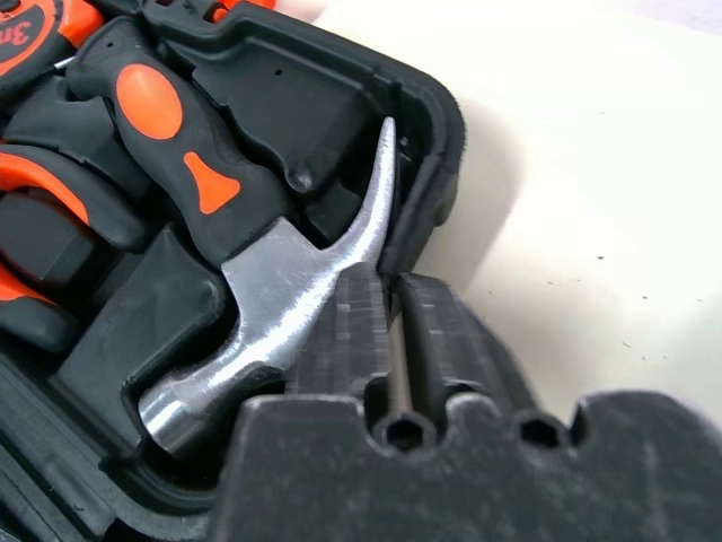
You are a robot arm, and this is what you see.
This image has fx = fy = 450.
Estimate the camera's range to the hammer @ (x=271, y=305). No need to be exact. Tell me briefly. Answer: The depth of the hammer @ (x=271, y=305) is 4in.
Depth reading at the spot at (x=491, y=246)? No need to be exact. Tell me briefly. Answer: The camera is separated from the spot at (x=491, y=246) by 5in.
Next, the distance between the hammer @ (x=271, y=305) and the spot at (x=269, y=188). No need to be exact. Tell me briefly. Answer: Measured in 3D, the distance from the hammer @ (x=271, y=305) to the spot at (x=269, y=188) is 1in.
